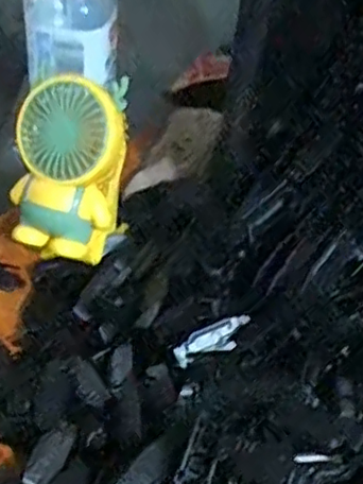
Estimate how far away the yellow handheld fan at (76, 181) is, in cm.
43.8
